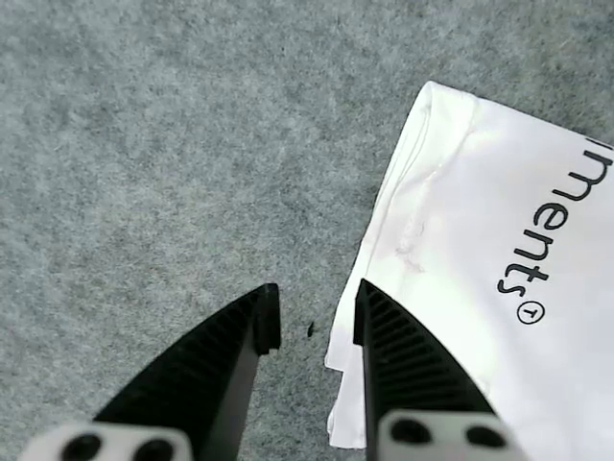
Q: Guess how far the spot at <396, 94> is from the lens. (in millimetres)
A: 167mm
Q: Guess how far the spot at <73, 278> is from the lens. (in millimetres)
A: 193mm
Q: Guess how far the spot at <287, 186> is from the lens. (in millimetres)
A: 179mm
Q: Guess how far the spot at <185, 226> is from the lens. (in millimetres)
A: 184mm
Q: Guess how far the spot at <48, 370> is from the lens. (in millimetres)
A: 208mm
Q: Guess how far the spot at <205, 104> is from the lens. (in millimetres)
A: 170mm
